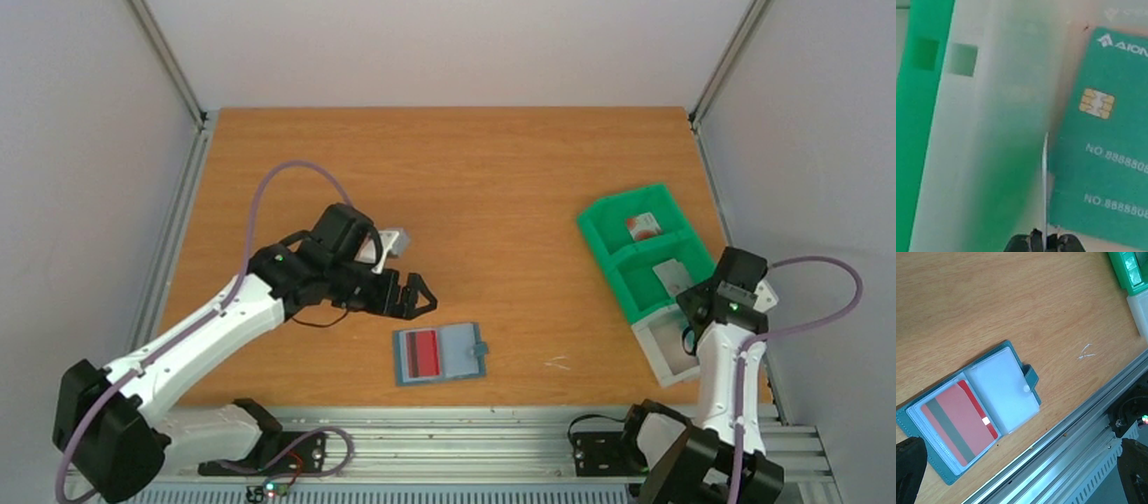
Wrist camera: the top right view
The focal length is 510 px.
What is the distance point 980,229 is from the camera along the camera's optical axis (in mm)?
123

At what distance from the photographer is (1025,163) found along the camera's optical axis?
15.5 centimetres

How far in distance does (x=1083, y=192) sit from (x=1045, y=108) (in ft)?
0.108

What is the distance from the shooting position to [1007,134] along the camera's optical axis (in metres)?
0.130

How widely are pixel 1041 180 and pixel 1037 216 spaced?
0.040ft

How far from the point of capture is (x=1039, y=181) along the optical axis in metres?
0.177

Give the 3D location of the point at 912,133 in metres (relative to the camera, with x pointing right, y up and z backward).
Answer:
(-0.024, -0.002, -0.112)

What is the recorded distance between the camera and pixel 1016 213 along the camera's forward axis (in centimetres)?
15.4

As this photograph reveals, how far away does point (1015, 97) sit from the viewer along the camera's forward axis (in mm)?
131

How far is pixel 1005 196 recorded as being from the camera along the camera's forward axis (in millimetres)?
138

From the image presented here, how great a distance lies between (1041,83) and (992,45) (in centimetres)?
4.8

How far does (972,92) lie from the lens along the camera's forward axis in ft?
0.357

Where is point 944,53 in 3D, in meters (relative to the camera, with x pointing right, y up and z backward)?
(-0.017, 0.016, -0.110)

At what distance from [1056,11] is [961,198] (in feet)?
0.234

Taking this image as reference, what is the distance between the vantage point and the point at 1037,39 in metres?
0.141

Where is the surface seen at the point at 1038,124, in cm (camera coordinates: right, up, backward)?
(0.5, 0.1, -16.1)
